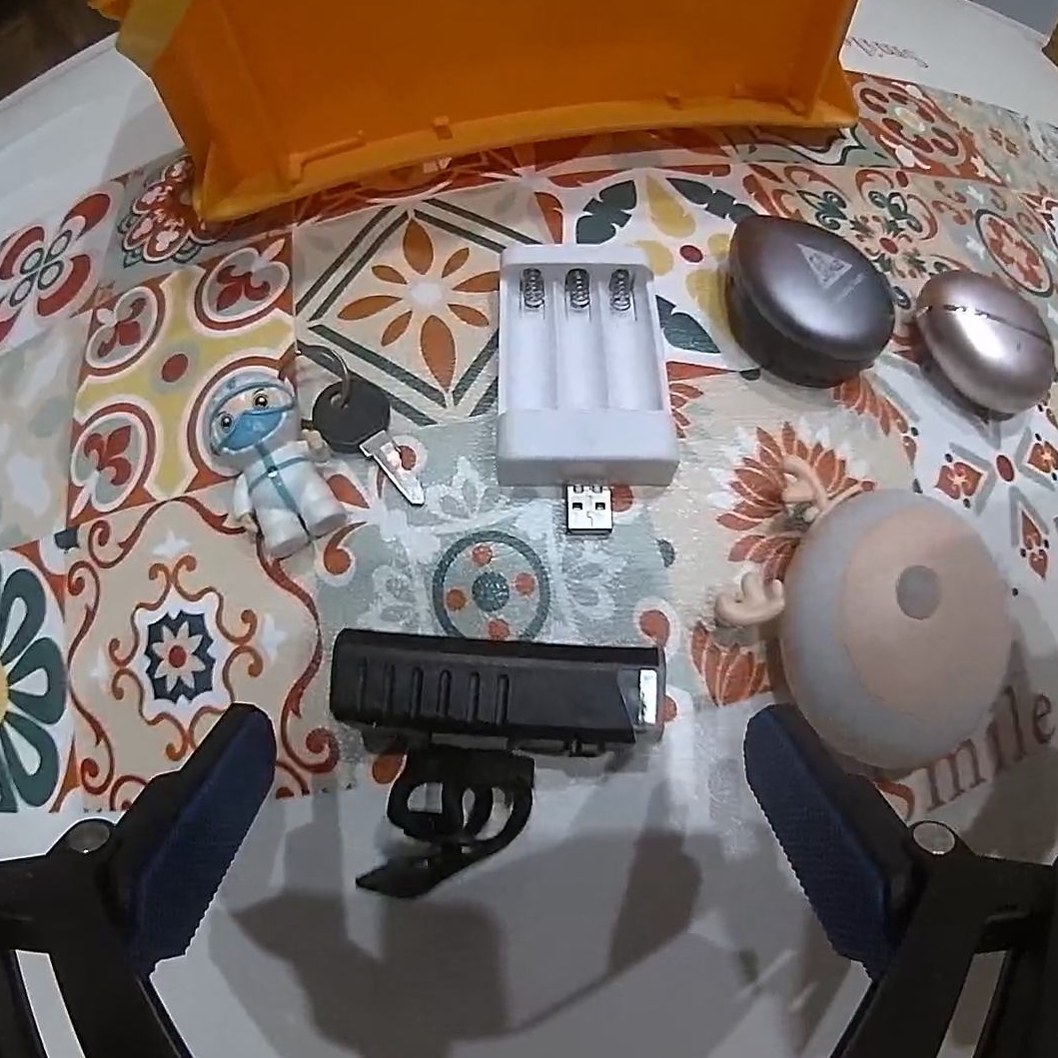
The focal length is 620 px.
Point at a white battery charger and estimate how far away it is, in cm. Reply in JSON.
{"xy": [579, 372], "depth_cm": 16.9}
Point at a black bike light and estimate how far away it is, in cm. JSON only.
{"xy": [491, 696], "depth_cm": 12.2}
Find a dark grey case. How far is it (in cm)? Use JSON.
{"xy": [810, 302], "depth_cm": 15.2}
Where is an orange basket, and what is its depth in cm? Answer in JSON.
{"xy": [516, 12], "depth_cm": 14.8}
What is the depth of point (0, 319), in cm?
20.5
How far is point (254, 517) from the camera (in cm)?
15.5
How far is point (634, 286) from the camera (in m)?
0.177
